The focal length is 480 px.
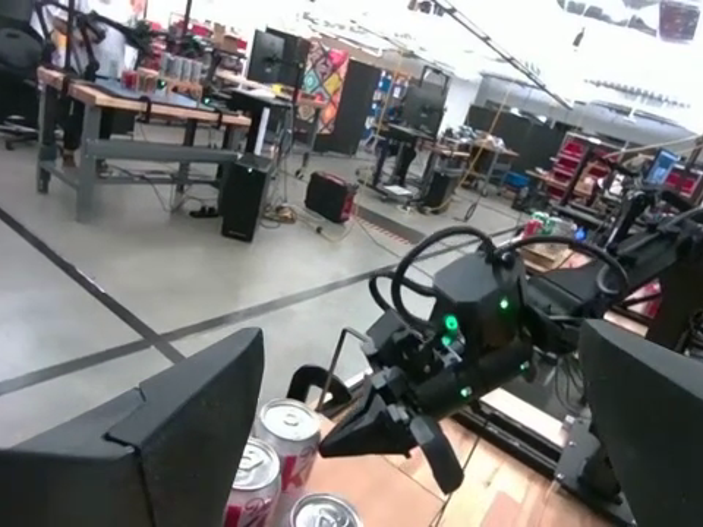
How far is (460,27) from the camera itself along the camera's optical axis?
536.2cm

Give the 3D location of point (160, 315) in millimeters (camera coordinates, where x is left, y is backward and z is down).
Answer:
(995, -2495, 271)

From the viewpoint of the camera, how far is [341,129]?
598.2 centimetres

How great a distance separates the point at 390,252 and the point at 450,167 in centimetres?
184.6

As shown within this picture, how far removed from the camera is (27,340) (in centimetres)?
200.3

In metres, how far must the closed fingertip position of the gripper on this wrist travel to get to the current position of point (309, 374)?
0.658

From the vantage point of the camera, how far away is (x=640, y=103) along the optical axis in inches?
190.12

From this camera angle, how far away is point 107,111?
339.8cm

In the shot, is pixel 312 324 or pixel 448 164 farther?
pixel 448 164

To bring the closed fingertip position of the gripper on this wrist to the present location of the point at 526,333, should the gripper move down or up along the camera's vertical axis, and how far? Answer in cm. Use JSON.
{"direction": "down", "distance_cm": 4.2}

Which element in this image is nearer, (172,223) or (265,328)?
(265,328)

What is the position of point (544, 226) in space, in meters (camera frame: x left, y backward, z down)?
(-0.866, -2.104, -0.168)

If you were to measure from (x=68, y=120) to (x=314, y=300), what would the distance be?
7.300ft

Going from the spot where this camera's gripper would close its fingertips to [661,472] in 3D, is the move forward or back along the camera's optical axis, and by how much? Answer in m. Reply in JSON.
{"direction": "back", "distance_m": 0.033}

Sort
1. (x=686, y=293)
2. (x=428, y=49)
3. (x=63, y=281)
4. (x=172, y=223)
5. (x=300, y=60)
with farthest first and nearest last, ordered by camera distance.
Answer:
1. (x=428, y=49)
2. (x=300, y=60)
3. (x=172, y=223)
4. (x=63, y=281)
5. (x=686, y=293)

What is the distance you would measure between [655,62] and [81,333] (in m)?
5.475

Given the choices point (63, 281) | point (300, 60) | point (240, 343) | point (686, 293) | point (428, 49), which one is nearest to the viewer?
point (240, 343)

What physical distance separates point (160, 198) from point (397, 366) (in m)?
4.156

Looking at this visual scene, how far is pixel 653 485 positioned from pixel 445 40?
6.079 metres

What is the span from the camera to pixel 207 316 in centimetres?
262.2

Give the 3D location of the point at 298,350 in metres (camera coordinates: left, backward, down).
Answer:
(0.288, -2.577, 0.471)

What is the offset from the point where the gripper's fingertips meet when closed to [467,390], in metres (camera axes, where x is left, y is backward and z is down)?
(-0.088, -0.300, 0.090)

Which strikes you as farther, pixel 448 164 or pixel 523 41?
pixel 448 164

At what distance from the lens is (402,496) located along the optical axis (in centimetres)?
54.4

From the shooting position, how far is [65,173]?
3.395 metres

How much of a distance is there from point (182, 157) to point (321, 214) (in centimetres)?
166.1

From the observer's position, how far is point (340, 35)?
5.692m
